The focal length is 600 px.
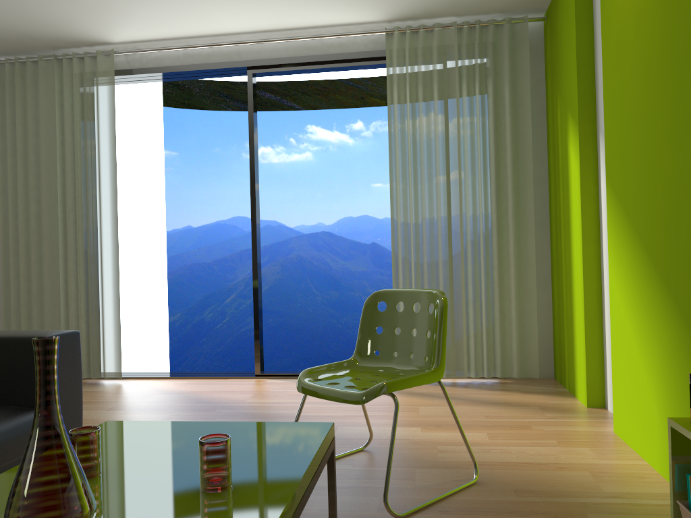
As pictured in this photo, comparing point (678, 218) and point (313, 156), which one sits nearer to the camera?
point (678, 218)

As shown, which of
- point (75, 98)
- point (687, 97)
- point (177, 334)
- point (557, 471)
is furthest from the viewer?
point (177, 334)

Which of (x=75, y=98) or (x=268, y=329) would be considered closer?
(x=75, y=98)

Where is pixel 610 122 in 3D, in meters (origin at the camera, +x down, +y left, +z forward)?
(-0.66, -1.28, 2.89)

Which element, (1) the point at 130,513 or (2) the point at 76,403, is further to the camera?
(2) the point at 76,403

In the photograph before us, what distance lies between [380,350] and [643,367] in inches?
43.9

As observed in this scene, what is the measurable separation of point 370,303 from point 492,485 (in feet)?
2.93

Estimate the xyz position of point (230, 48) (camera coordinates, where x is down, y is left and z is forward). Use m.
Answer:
(-1.65, 0.90, 4.69)

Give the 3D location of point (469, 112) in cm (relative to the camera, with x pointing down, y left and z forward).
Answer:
(-105, -89, 430)

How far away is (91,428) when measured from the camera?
1.58 metres

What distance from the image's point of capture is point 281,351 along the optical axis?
1083 cm

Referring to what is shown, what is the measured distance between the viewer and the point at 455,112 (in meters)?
4.32

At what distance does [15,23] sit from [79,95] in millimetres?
662

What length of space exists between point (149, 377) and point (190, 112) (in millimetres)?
6908

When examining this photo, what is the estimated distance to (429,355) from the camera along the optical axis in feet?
7.92

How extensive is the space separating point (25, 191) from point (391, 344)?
3655mm

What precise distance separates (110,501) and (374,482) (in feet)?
4.10

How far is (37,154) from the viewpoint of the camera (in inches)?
188

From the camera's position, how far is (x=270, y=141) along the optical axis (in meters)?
10.9

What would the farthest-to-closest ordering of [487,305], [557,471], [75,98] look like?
[75,98] → [487,305] → [557,471]

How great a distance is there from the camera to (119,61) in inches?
190

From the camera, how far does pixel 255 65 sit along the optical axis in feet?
15.3

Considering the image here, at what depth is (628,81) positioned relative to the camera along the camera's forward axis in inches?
103
